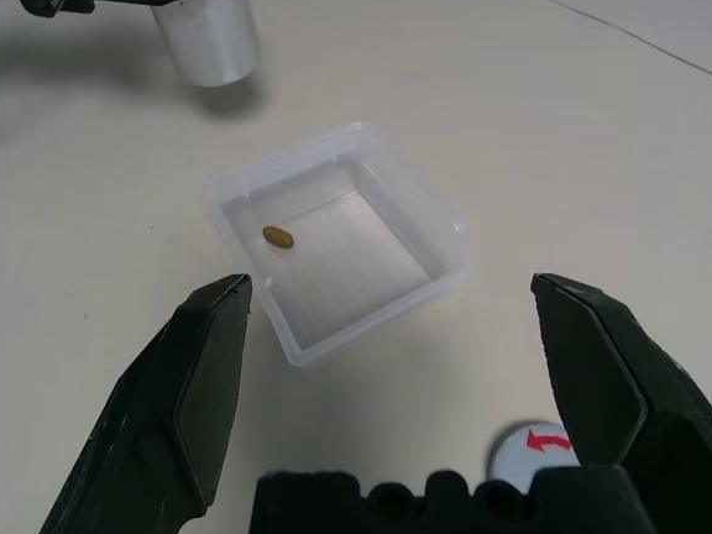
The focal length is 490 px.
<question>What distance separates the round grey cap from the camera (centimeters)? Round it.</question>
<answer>21 centimeters.</answer>
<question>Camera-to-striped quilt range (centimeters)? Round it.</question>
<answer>I don't see the striped quilt anywhere in the frame.</answer>
